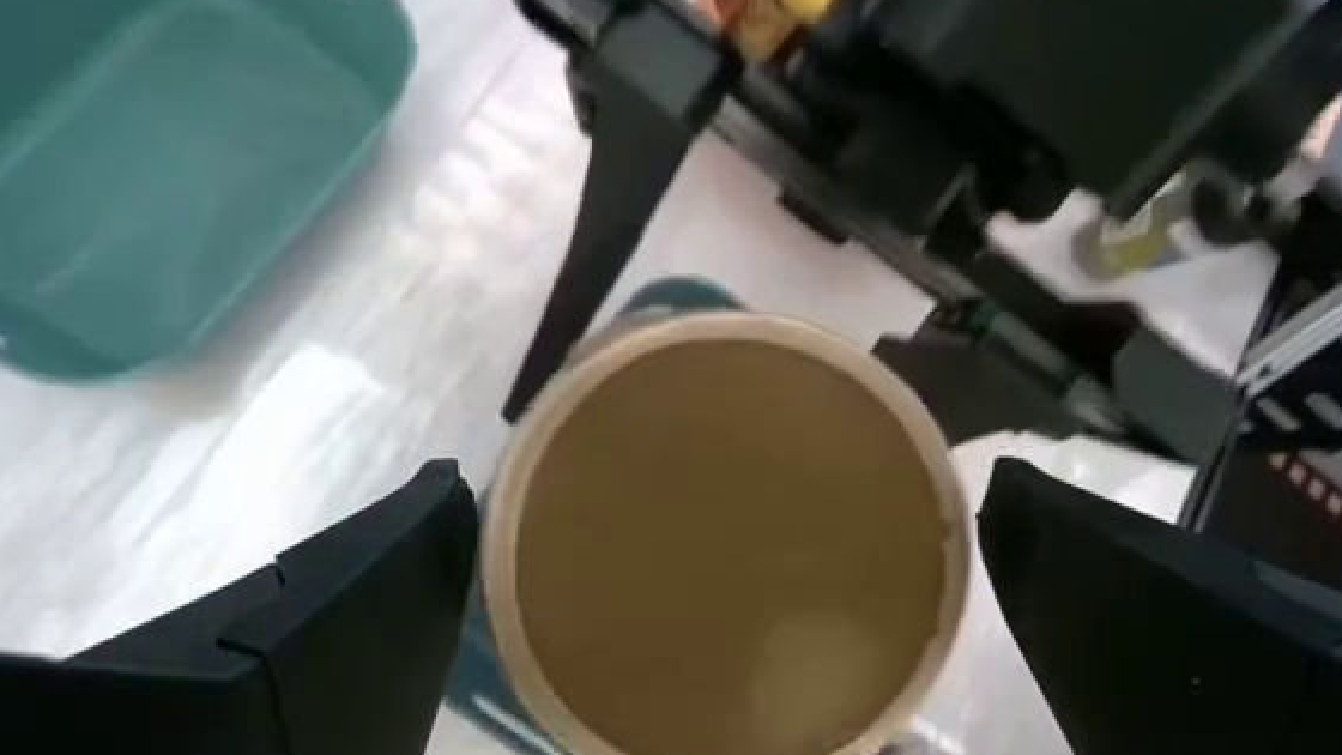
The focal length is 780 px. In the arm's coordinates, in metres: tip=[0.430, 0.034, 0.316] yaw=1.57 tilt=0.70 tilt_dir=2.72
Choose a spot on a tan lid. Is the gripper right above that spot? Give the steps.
Tan lid: pixel (722, 554)
Where the gripper would land: (728, 501)
Offset right in the image ~ -0.003 m
Offset up in the image ~ -0.007 m
Image right, in the arm's axes = (cos(yaw), sin(yaw)) = (cos(1.57), sin(1.57)) = (0.001, 1.000)
Image up, in the arm's axes = (-sin(yaw), cos(yaw)) = (-1.000, 0.001)
Move = offset right * image right + offset up * image up = -0.003 * (0.001, 1.000) + (-0.007) * (-1.000, 0.001) = (0.007, -0.003) m
Goal = tip + move = (0.430, 0.034) + (0.007, -0.003) = (0.437, 0.031) m
Distance to move = sqrt(0.007**2 + (-0.003)**2) = 0.008 m
Lined up (within 0.02 m)? 0.008 < 0.02, so yes
